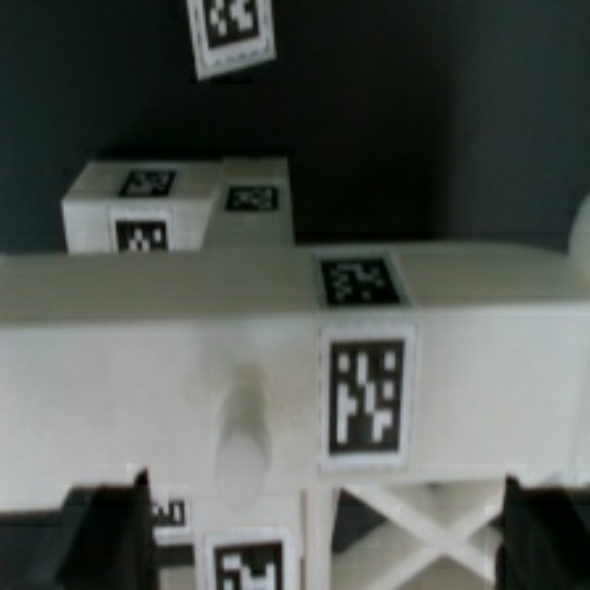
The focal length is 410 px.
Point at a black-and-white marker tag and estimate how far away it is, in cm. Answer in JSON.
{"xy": [367, 396], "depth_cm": 11.0}
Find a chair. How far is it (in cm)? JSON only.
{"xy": [291, 330], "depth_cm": 10.4}
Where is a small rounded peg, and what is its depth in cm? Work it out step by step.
Pixel: (243, 422)
Opposite edges: (219, 438), (269, 438)
Size in the image = 269 − 219 = 50 px
Physical size ≈ 1.1 cm
Distance = focal length × physical size ÷ size in the image = 410 × 1.1 ÷ 50 = 9.0 cm
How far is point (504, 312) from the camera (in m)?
0.107
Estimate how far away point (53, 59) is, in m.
0.181
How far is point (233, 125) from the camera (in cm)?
19.2
